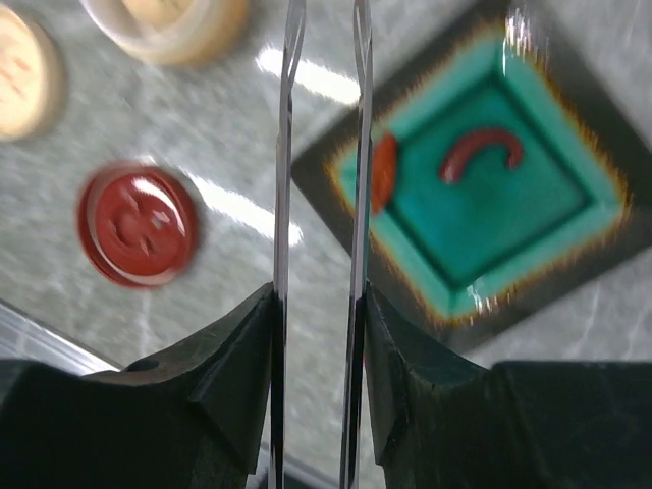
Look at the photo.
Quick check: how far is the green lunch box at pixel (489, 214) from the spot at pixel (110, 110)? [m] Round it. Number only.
0.34
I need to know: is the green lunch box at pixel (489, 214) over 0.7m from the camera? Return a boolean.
false
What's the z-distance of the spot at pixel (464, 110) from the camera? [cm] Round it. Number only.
29
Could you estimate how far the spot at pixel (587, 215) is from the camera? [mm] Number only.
284
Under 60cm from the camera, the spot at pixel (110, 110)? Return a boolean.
true
